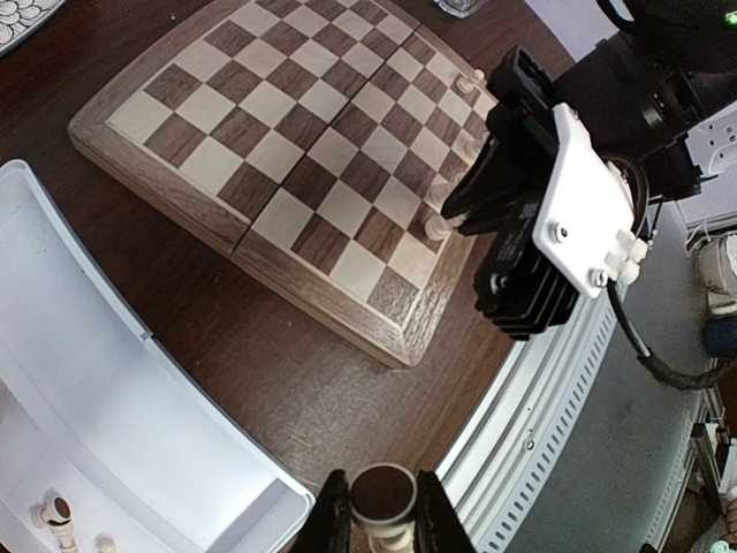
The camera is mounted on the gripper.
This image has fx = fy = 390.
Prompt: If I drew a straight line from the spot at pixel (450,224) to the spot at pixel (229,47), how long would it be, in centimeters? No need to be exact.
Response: ~20 cm

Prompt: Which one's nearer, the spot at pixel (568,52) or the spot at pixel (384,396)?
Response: the spot at pixel (384,396)

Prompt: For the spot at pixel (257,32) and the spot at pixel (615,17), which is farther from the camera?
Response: the spot at pixel (257,32)

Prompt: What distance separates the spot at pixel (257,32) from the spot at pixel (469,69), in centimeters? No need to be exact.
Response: ~21 cm

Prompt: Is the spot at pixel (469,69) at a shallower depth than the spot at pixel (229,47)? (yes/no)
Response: no

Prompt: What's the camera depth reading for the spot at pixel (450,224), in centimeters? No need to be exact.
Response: ~25 cm

